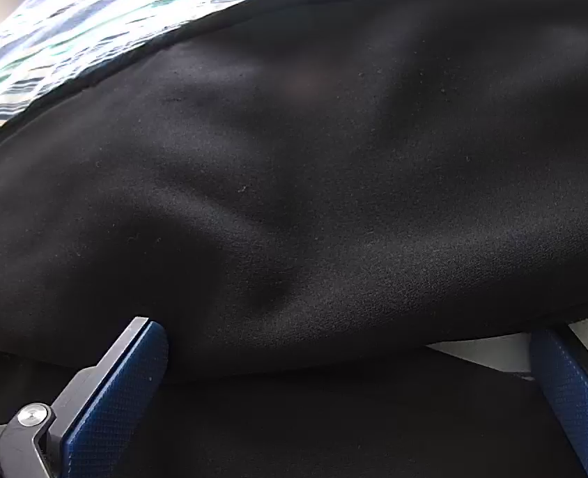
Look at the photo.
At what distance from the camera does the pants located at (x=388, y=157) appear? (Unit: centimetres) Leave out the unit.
13
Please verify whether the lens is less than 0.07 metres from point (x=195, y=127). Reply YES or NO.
NO.
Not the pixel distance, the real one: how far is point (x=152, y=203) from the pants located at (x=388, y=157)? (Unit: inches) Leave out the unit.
3
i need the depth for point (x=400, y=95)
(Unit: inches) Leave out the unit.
6
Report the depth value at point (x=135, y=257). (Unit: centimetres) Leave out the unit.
14
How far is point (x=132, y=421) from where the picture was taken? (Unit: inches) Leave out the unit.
4
